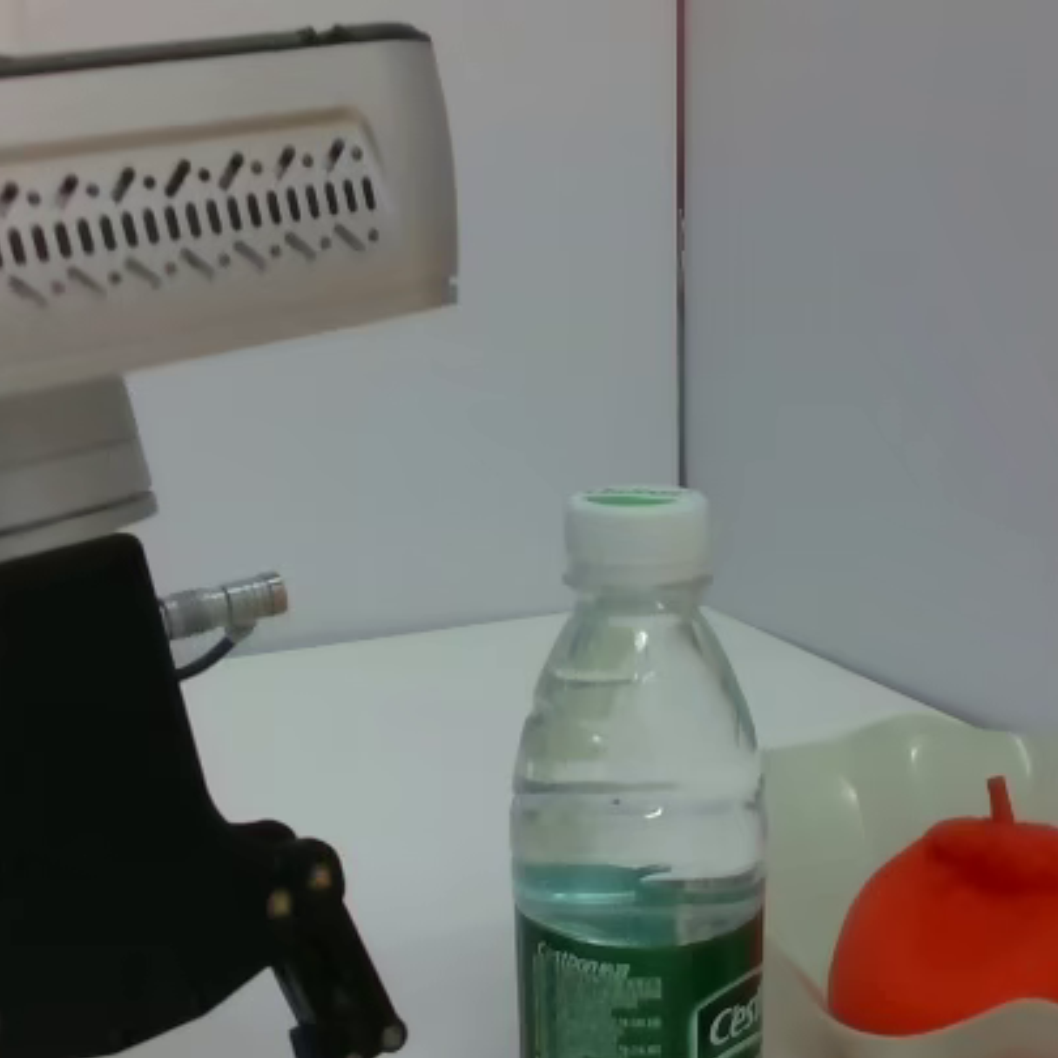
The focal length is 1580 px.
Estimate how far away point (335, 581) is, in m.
0.885
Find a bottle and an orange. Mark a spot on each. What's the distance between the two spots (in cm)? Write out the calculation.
Bottle: pixel (636, 886), depth ≈ 35.0 cm
Orange: pixel (991, 928), depth ≈ 41.3 cm
Difference across the image ≈ 9.8 cm
Depth difference = 41.3 - 35.0 = 6.3 cm
Straight-line distance = √(difference across the image² + depth difference²) = √(9.8² + 6.3²) = 11.7 cm
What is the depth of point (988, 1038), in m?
0.365
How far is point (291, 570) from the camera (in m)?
0.874
